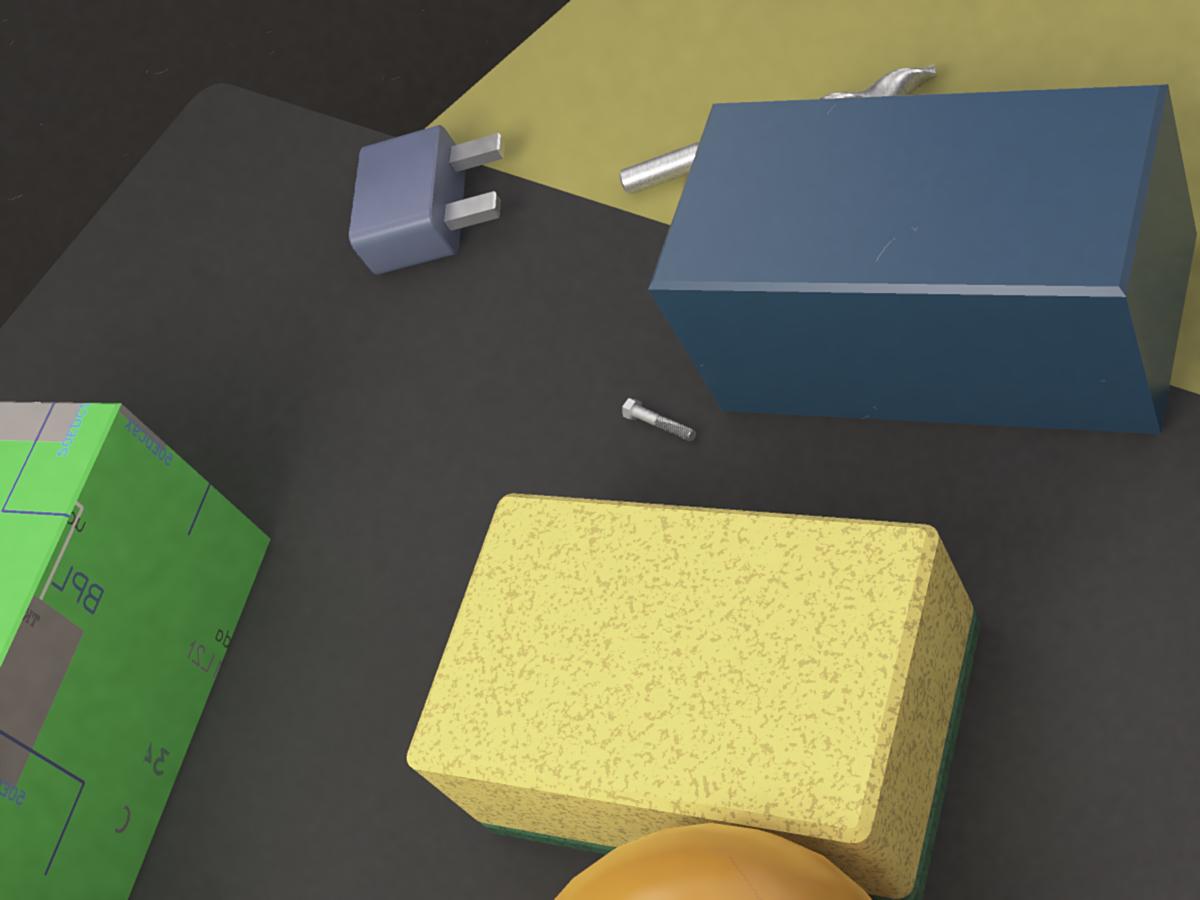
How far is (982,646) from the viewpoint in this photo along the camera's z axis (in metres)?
0.355

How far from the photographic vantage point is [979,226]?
34.6 cm

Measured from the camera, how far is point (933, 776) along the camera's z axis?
0.333 m

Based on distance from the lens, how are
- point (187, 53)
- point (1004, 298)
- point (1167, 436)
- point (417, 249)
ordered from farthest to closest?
point (187, 53), point (417, 249), point (1167, 436), point (1004, 298)

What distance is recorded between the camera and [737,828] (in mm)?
301

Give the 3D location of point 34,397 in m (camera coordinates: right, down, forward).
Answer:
(-0.171, -0.016, 0.519)

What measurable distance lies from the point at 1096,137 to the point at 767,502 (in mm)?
109

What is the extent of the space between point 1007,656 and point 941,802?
0.034 m

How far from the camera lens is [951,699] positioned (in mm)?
341

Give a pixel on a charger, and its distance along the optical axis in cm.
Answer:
[418,197], 47.1 cm

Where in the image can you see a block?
(937, 257)

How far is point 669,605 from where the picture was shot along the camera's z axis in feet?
1.120

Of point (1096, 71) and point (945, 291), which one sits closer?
point (945, 291)

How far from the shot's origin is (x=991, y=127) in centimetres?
35.9

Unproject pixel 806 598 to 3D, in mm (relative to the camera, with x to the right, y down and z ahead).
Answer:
(40, 29, 330)

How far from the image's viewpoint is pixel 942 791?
1.112 feet

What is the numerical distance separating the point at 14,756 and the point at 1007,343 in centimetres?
22.9

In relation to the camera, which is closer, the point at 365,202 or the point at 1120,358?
the point at 1120,358

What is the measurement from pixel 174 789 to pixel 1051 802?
210 millimetres
